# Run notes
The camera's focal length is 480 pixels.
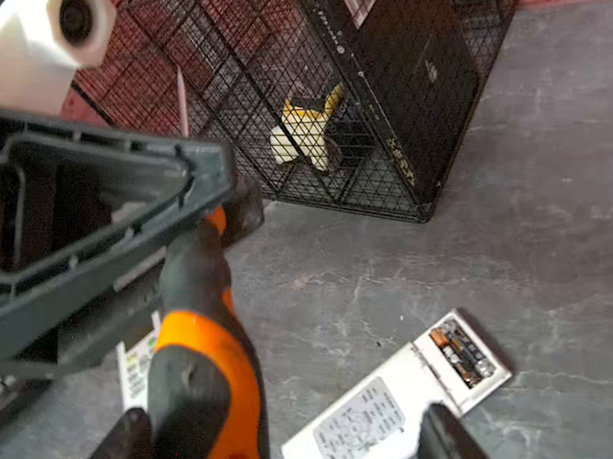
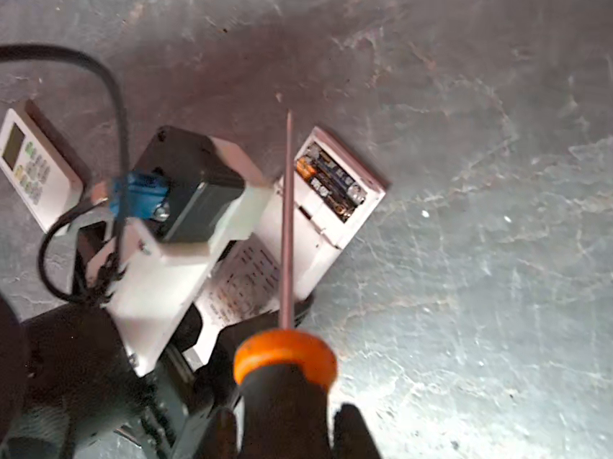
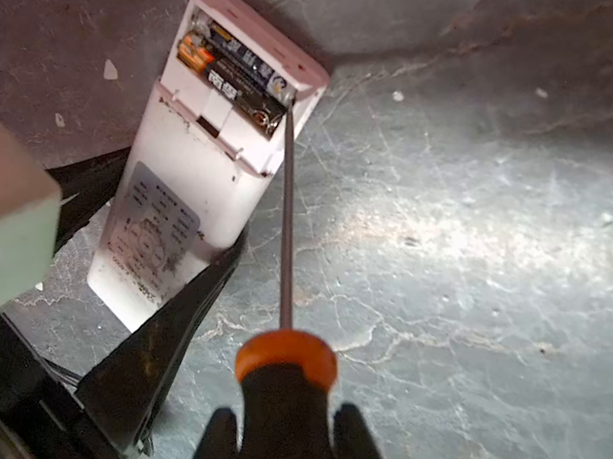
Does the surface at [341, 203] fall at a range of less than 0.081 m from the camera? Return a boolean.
False
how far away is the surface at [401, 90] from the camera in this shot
0.145 m
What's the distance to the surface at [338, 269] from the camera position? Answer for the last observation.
0.184 m
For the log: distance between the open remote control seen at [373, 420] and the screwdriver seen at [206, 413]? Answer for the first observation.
0.265 m
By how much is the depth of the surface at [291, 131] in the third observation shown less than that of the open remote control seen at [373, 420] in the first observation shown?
0.194 m
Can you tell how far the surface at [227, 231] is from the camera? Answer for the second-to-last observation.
0.184 m
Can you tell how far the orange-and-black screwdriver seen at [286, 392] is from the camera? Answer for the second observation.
0.088 m
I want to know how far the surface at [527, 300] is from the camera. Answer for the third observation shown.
0.156 m
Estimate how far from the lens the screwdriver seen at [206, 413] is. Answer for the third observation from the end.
0.099 m
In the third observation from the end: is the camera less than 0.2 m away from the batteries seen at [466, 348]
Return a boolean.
False
